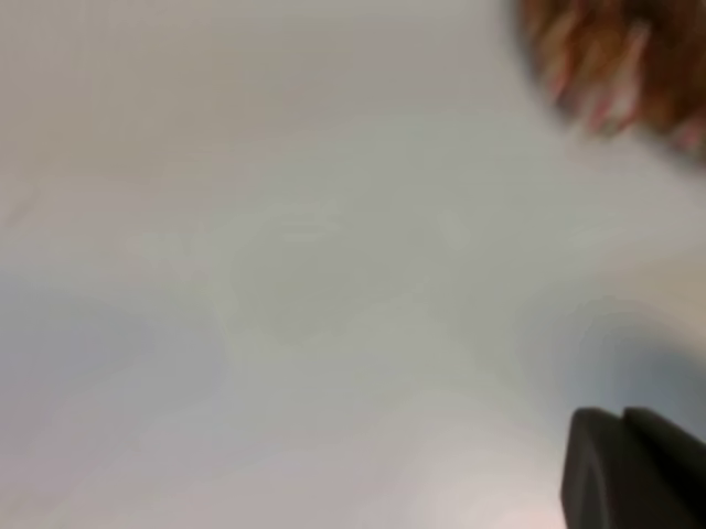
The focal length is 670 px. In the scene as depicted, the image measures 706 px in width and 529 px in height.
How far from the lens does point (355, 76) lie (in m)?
0.28

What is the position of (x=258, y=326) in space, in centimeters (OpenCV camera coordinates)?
(-3.0, 1.6, 24.4)

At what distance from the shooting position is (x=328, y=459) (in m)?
0.24

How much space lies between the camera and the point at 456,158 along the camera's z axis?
0.951ft

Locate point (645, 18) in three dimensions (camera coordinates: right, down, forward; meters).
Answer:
(0.141, -0.123, 0.313)

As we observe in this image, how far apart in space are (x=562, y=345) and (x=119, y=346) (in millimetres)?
176

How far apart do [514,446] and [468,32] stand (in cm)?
18.6

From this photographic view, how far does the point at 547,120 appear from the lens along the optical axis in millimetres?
311

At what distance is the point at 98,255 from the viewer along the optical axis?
233 millimetres

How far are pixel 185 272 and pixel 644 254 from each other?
20.6 centimetres

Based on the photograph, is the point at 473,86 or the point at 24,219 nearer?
the point at 24,219

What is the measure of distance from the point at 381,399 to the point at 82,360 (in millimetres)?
106

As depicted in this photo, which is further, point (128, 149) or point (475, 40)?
point (475, 40)

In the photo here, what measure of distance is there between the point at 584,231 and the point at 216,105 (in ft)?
0.55

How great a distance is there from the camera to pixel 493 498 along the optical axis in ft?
0.84

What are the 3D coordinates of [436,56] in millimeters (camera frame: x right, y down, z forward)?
(43, -102, 301)

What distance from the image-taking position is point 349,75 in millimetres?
284

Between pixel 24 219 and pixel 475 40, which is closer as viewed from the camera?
pixel 24 219

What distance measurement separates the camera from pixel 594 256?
0.980 ft

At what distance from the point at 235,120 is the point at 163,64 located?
34 millimetres

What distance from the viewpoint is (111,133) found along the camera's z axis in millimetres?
245
